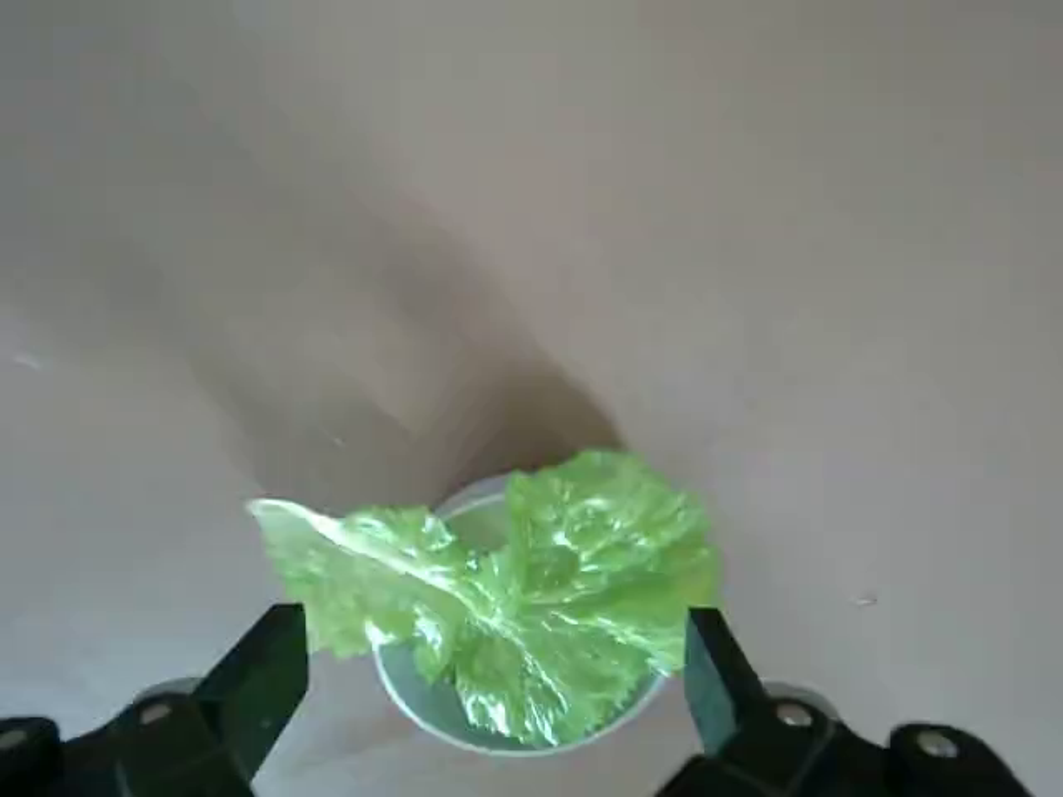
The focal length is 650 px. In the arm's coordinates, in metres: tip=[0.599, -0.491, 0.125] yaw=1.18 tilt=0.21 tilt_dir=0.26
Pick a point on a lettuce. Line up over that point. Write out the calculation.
Lettuce: pixel (515, 581)
Where the gripper would land: (482, 441)
Gap right in the picture ≈ 0.008 m
Gap up in the picture ≈ -0.024 m
Picture right, in the arm's axes = (cos(yaw), sin(yaw)) = (cos(1.18), sin(1.18)) = (0.381, 0.925)
Picture up, in the arm's axes = (-sin(yaw), cos(yaw)) = (-0.925, 0.381)
Move = gap right · picture right + gap up · picture up = 0.008 · (0.381, 0.925) + (-0.024) · (-0.925, 0.381) = (0.025, -0.002) m
New position = tip + move = (0.599, -0.491) + (0.025, -0.002) = (0.624, -0.493) m
Length of the move = √(0.025² + (-0.002)²) = 0.025 m
Lined up already (within 0.02 m)? 0.025 ≥ 0.02, so no
